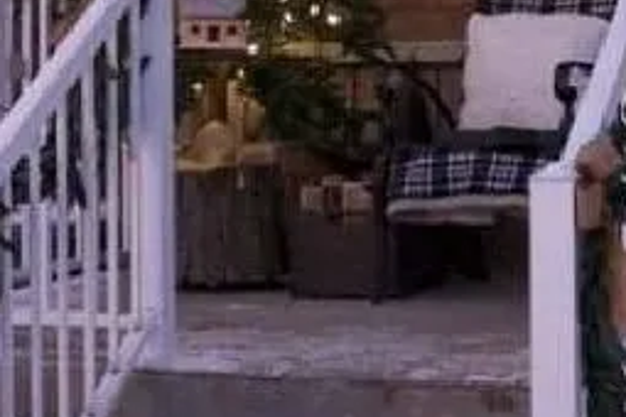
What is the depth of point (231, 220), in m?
5.727
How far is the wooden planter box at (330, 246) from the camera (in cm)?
552.3
